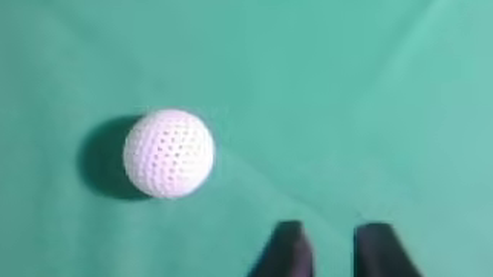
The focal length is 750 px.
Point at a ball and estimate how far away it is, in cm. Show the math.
Pixel: (170, 153)
Edges: (121, 153), (215, 153)
Size in the image = 215 - 121 = 94 px
Physical size: about 4.1 cm
Depth = focal length * physical size / size in the image = 750 * 4.1 / 94 = 32.7 cm
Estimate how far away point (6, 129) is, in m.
0.350
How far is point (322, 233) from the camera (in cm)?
35.5
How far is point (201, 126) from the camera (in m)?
0.330
